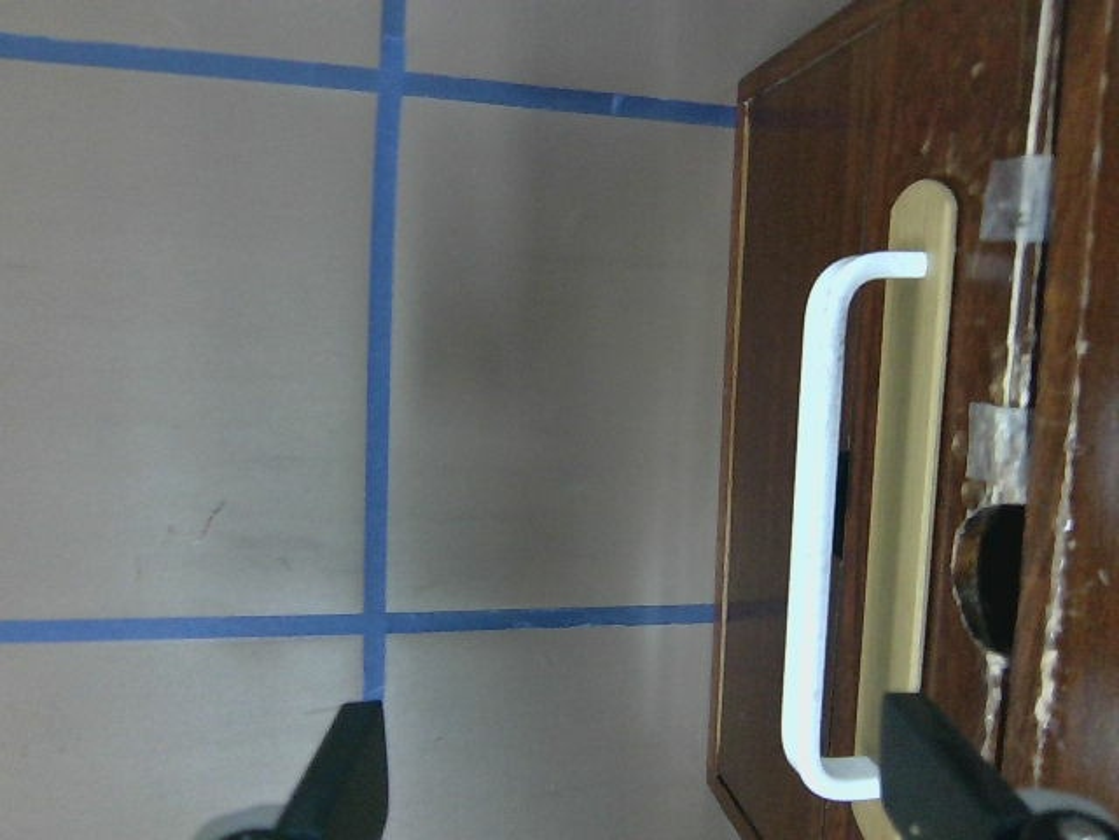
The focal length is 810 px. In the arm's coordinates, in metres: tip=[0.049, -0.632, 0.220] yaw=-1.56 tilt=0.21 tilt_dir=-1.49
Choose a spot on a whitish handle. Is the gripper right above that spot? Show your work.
Whitish handle: pixel (845, 779)
Going straight down, the gripper lands at: (494, 501)
Error right in the image ≈ 0.088 m
Error up in the image ≈ -0.063 m
Image right, in the arm's axes = (cos(yaw), sin(yaw)) = (cos(-1.56), sin(-1.56)) = (0.011, -1.000)
Image up, in the arm's axes = (-sin(yaw), cos(yaw)) = (1.000, 0.011)
Move = error right * image right + error up * image up = 0.088 * (0.011, -1.000) + (-0.063) * (1.000, 0.011) = (-0.062, -0.089) m
Goal = tip + move = (0.049, -0.632) + (-0.062, -0.089) = (-0.013, -0.721) m
Distance to move = sqrt((-0.062)^2 + (-0.089)^2) = 0.108 m
Lined up (within 0.02 m)? 0.108 >= 0.02, so no
